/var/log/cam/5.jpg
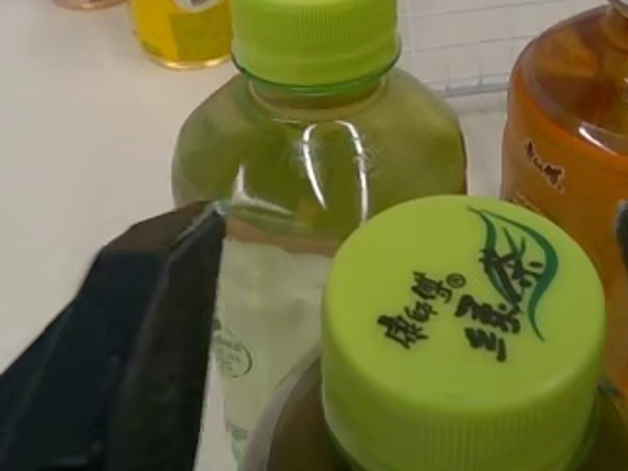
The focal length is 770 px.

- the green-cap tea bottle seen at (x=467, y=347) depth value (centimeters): 7.3
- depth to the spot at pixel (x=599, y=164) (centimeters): 15.0
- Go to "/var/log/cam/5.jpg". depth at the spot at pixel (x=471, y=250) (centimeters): 8.1
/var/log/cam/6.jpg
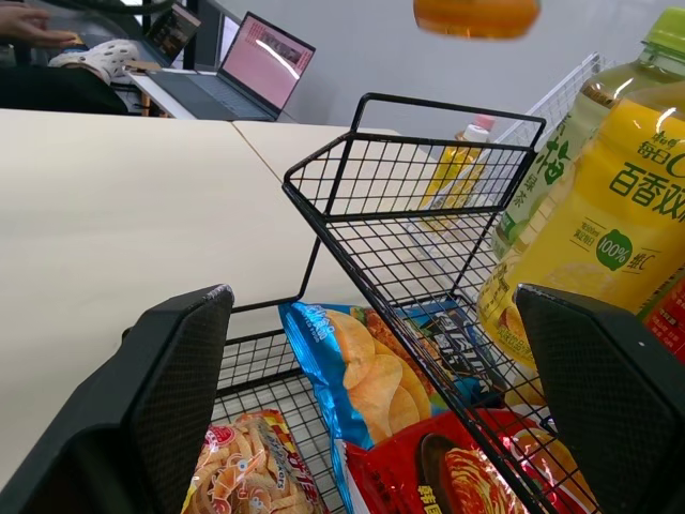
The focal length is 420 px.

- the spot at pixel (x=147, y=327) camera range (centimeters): 7.1
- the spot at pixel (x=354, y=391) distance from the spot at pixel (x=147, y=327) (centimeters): 23.0
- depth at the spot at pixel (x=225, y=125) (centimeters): 68.8
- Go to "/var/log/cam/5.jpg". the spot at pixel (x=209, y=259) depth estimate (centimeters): 9.9
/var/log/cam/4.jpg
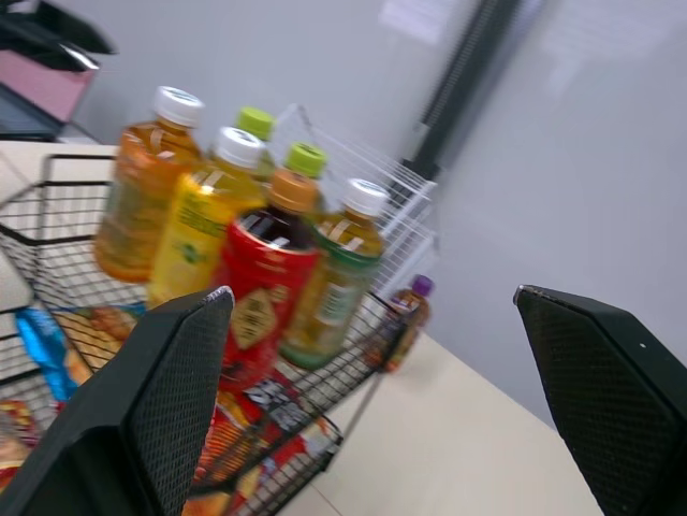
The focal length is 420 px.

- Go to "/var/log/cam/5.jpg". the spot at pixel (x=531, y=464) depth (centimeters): 7.4
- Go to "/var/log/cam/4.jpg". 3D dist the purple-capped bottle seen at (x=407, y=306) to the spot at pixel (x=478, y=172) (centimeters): 31.6
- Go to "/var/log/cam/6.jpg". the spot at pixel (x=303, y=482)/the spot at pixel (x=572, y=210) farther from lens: spot at pixel (x=303, y=482)
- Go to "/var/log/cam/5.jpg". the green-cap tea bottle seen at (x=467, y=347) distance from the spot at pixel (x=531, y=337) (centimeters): 0.6
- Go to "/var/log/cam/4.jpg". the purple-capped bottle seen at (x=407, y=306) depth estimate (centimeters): 60.6
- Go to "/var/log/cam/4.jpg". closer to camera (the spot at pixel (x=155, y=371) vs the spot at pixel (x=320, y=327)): spot at pixel (x=155, y=371)
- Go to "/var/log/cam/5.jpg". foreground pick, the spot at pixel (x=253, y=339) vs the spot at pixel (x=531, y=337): spot at pixel (x=531, y=337)
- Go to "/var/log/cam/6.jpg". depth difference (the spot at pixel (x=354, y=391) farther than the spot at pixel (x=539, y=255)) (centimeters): 10.0
